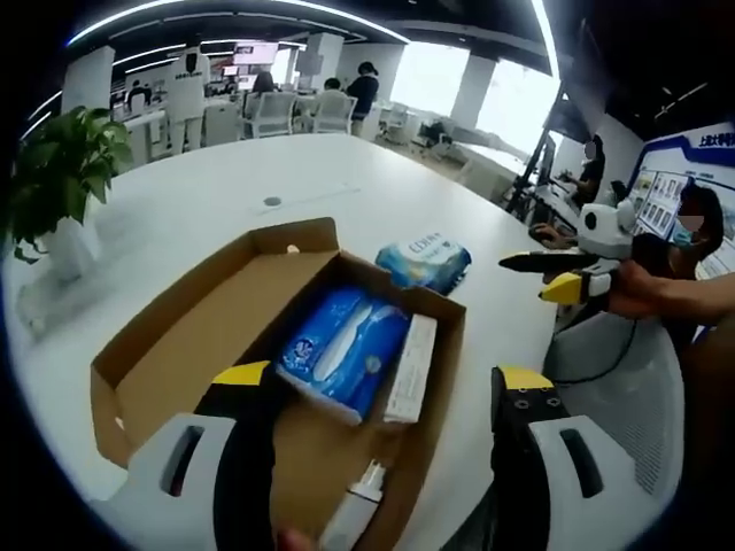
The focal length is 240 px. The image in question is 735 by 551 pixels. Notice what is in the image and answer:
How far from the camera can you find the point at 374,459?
18.0 cm

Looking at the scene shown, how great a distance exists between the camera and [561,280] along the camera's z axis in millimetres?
185

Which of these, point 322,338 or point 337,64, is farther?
point 337,64

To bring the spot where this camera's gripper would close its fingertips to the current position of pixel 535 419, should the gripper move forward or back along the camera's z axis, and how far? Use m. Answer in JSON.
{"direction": "back", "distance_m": 0.067}

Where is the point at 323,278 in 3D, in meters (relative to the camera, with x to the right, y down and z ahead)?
(-0.056, 0.012, 0.246)

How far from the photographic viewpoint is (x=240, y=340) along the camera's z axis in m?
0.164

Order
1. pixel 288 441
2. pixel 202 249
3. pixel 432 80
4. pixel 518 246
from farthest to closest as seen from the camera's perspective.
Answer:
pixel 432 80, pixel 518 246, pixel 202 249, pixel 288 441

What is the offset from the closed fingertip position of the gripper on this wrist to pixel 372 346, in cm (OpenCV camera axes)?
(-0.2, 2.2, 9.1)

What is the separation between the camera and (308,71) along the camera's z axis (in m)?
2.777

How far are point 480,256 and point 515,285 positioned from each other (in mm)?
101

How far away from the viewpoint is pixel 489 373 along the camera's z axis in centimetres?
28.6

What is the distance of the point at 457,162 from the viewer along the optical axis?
444.0 cm

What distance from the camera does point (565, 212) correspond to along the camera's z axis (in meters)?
0.777

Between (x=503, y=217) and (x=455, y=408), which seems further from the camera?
(x=503, y=217)

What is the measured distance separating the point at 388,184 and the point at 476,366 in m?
0.558

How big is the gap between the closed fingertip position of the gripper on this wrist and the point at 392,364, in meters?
0.107

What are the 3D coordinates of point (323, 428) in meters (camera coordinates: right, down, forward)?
(-0.053, 0.157, 0.195)

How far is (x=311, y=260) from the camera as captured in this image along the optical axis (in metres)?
0.263

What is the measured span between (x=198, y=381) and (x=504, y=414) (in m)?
0.194

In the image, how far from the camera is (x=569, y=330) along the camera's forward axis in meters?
0.344

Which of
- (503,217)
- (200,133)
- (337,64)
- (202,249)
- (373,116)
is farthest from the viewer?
(337,64)

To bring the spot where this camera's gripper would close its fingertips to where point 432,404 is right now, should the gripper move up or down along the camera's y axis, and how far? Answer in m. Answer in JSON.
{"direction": "down", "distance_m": 0.070}

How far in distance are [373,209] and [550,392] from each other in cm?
51.3

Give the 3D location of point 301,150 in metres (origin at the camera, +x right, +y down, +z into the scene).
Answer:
(-0.275, -0.418, 0.777)

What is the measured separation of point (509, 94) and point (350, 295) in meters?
5.459

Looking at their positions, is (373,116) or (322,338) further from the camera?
(373,116)

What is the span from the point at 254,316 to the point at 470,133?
526.8 cm
